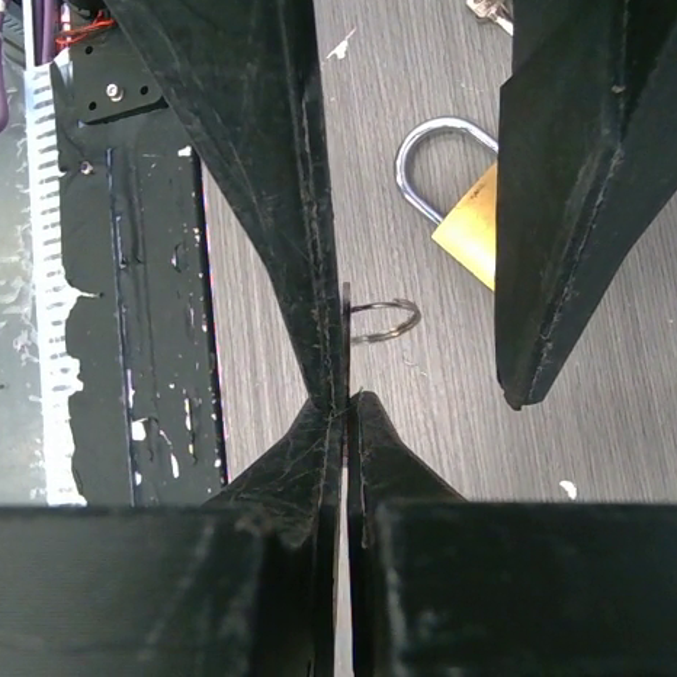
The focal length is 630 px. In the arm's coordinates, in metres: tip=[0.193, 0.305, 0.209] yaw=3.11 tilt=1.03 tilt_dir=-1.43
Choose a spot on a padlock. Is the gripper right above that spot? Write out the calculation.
Padlock: at (465, 234)
Where the gripper would land: (454, 406)
Offset right in the picture ≈ 0.011 m
Offset up in the picture ≈ 0.087 m
Picture right, in the arm's axes = (cos(yaw), sin(yaw)) = (cos(3.11), sin(3.11)) = (-1.000, 0.032)
Picture up, in the arm's axes = (-sin(yaw), cos(yaw)) = (-0.032, -1.000)
Move = offset right × picture right + offset up × picture up = 0.011 × (-1.000, 0.032) + 0.087 × (-0.032, -1.000) = (-0.014, -0.087) m
New position = tip + move = (0.193, 0.305) + (-0.014, -0.087) = (0.179, 0.218) m
Length of the move = √((-0.014)² + (-0.087)²) = 0.088 m
Lined up (within 0.02 m)? 0.088 ≥ 0.02, so no
